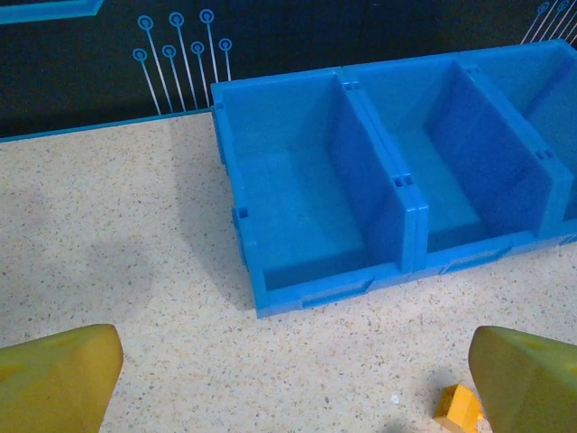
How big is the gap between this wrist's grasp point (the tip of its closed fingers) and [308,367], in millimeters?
267

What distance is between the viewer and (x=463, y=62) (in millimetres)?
418

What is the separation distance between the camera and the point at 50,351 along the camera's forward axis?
74mm

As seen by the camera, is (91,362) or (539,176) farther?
(539,176)

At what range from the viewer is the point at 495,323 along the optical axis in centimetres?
36.4

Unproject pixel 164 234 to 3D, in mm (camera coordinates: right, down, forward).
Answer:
(-144, 22, 406)

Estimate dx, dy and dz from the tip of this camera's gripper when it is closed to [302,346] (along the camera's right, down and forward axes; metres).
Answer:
(0.013, 0.095, 0.253)

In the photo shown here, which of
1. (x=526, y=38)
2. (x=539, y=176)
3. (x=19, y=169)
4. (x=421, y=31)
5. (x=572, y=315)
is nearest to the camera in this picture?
(x=539, y=176)

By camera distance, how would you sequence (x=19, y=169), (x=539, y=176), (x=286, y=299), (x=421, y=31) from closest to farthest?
(x=286, y=299) → (x=539, y=176) → (x=19, y=169) → (x=421, y=31)

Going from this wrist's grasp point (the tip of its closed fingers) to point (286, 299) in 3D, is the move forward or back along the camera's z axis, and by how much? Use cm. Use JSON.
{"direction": "forward", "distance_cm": 22.3}

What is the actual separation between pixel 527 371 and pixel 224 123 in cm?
33.0

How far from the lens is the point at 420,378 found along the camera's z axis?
0.334 m

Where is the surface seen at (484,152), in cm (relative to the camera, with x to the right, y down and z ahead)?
(22.7, -7.4, 40.3)

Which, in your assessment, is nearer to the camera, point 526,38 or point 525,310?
point 525,310

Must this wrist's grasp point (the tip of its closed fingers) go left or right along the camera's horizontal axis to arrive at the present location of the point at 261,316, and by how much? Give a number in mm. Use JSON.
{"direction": "left", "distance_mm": 27}

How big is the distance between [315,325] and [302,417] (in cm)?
8.4

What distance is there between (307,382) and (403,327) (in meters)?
0.113

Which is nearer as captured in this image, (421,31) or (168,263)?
(168,263)

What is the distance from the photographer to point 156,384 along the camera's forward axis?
323 mm

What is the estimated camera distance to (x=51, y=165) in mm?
454

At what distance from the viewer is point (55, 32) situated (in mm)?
402

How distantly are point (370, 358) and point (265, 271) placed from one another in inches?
5.47

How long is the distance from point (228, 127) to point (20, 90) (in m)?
0.309

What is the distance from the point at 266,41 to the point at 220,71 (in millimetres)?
77

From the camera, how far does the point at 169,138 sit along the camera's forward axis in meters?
0.487

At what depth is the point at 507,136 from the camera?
0.367 metres

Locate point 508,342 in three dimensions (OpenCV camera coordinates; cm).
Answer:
(4.9, 2.8, 7.8)
